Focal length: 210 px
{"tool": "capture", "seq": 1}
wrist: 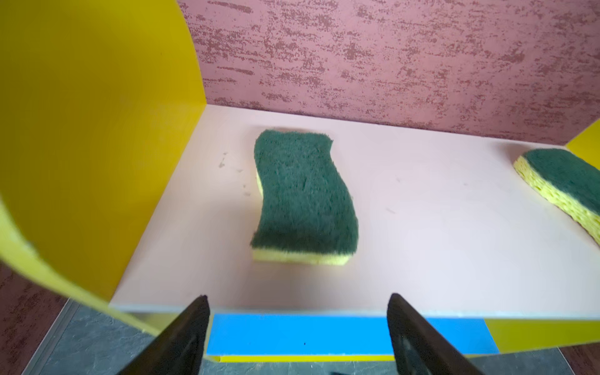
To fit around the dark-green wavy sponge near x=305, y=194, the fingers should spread 6.5 centimeters.
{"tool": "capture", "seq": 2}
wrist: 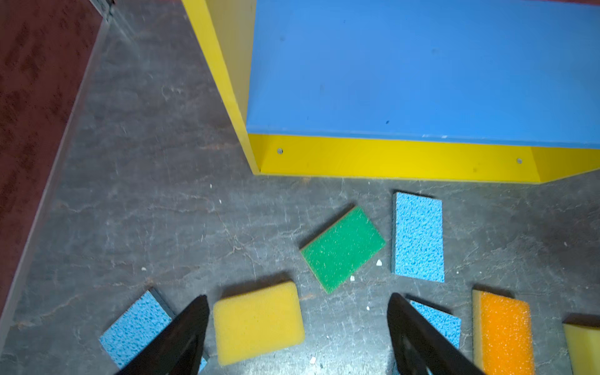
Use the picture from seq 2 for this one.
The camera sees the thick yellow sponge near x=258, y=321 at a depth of 27.5 centimeters.
